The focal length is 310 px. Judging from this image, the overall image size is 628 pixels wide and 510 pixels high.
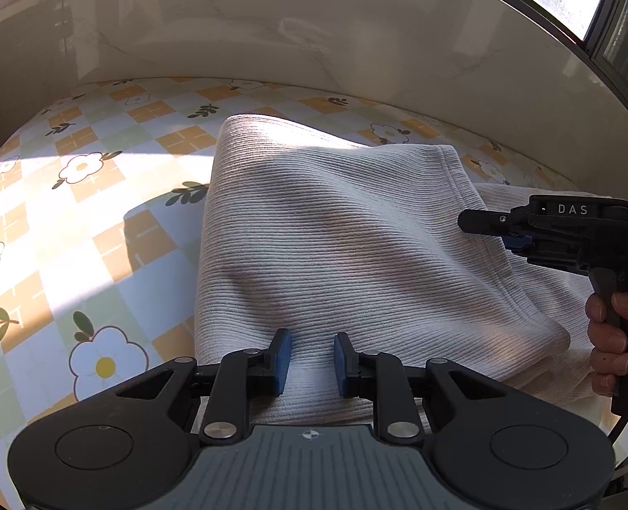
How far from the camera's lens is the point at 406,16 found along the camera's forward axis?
12.62 inches

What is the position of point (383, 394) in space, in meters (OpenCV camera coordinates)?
(0.018, 0.036, 0.073)

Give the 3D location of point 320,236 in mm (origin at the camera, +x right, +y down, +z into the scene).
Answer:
(3, -10, 161)

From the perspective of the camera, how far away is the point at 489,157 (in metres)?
0.422

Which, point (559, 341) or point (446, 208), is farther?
point (446, 208)

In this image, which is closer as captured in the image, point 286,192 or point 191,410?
point 191,410

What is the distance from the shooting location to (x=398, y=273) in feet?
0.522

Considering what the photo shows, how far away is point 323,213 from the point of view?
0.547 ft

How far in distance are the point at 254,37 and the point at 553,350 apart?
47.5 cm

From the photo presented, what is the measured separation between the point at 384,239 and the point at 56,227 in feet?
0.923

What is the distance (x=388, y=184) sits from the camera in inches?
7.86

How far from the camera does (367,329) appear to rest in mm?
141

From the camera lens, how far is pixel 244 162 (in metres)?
0.167

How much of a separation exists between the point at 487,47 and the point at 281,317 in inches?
19.27

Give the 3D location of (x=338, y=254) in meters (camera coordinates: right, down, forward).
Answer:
(0.012, 0.000, 0.158)

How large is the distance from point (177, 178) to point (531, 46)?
553 millimetres

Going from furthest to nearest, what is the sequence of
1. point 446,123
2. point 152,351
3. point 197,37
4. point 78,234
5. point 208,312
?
point 446,123 → point 197,37 → point 78,234 → point 152,351 → point 208,312

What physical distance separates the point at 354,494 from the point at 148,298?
0.194 m

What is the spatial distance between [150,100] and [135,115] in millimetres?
50

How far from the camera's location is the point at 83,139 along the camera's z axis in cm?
30.3

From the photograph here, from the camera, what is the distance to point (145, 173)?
0.894ft

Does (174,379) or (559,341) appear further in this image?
(559,341)

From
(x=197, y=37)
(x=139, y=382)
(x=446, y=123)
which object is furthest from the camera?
(x=446, y=123)
